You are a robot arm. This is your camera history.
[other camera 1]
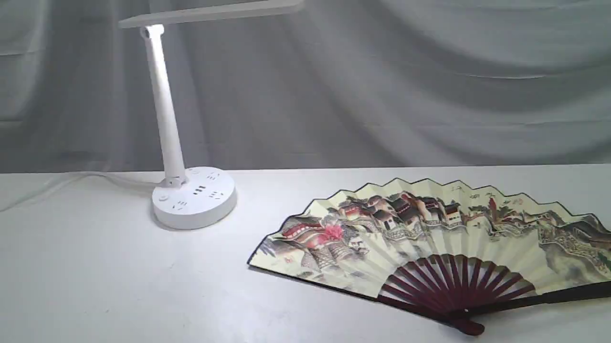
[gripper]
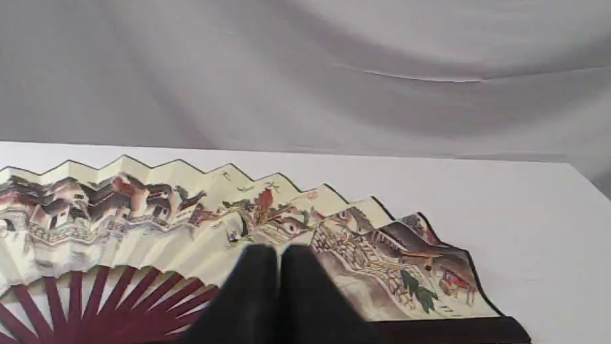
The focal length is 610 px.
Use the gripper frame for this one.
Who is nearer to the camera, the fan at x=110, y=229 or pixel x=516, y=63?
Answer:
The fan at x=110, y=229, by the look of it.
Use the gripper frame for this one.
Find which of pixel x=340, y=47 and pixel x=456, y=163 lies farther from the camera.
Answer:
Pixel x=340, y=47, I'd say.
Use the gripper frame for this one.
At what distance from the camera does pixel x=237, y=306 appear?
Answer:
Depth: 9 cm.
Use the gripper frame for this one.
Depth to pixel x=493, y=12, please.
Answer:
About 131 cm from the camera.
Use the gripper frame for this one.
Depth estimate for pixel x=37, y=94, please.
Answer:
Approximately 139 cm.
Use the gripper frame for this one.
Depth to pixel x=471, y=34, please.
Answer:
The depth is 133 cm.
